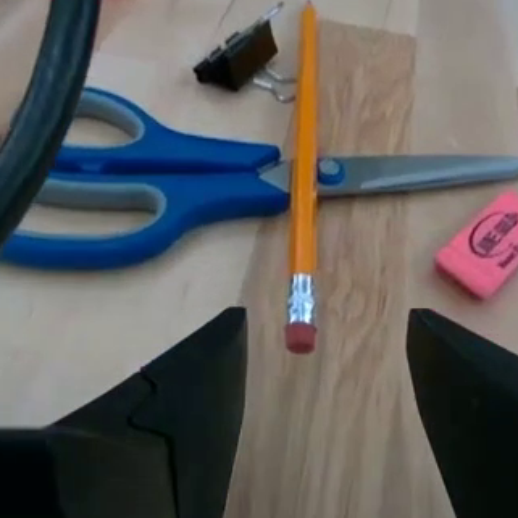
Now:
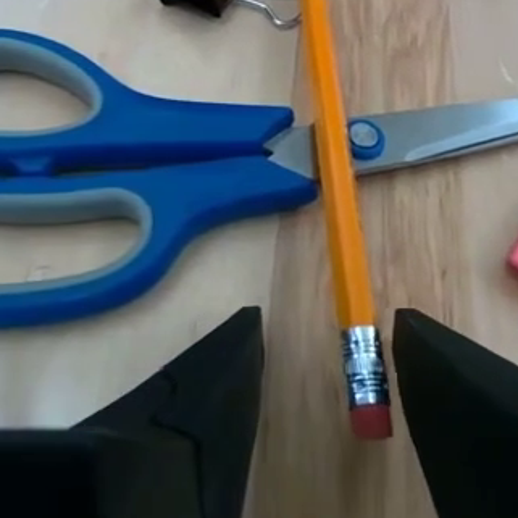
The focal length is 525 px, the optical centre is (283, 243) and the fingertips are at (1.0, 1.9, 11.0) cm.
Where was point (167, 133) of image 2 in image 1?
[186, 155]
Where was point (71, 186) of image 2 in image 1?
[115, 180]
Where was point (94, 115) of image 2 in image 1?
[137, 140]
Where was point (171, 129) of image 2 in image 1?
[190, 153]
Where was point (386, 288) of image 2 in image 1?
[335, 273]
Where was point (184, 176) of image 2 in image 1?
[194, 182]
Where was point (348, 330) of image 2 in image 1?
[293, 276]
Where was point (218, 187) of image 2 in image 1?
[217, 191]
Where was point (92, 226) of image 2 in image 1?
[122, 213]
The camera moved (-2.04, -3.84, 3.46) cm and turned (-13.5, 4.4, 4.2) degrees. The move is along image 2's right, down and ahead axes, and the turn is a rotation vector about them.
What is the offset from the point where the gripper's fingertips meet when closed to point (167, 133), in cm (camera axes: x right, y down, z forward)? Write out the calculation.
In image 1: (186, 155)
Lens distortion: small
Without the rotation = (186, 155) rotated by (13.5, -4.4, -4.2) degrees = (123, 27)
Shift in y = 27 - 133 = -106 px
Pixels from centre = 27 - 243 = -216 px
Depth = (focal length * move down - pixels from centre * move ahead) / shift = (525 * (-3.84) - (-216) * 3.46) / (-106) = (-2016 - (-747.36)) / (-106) = -1268.64 / (-106) = 12.0 cm
Right of the camera = (x - centre x) * depth / focal length = (167 - 283) * 12.0 / 525 = -2.7 cm
Down from the camera = (y - centre y) * depth / focal length = (133 - 243) * 12.0 / 525 = -2.5 cm
Offset = (right, down, depth) - fingertips = (-2.7, -2.5, 12.0) - (1.0, 1.9, 11.0) = (-3.7, -4.4, 1.0) cm
Between the fingers? no
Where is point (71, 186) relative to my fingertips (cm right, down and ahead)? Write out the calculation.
In image 1: (115, 180)
Lens distortion: small
Without the rotation = (115, 180) rotated by (13.5, -4.4, -4.2) degrees = (49, 60)
Shift in y = 60 - 186 = -126 px
Pixels from centre = 60 - 243 = -183 px
Depth = (focal length * move down - pixels from centre * move ahead) / shift = (525 * (-3.84) - (-183) * 3.46) / (-126) = (-2016 - (-633.18)) / (-126) = -1382.82 / (-126) = 11.0 cm
Right of the camera = (x - centre x) * depth / focal length = (71 - 283) * 11.0 / 525 = -4.4 cm
Down from the camera = (y - centre y) * depth / focal length = (186 - 243) * 11.0 / 525 = -1.2 cm
Offset = (right, down, depth) - fingertips = (-4.4, -1.2, 11.0) - (1.0, 1.9, 11.0) = (-5.4, -3.1, 0.0) cm
Between the fingers? no
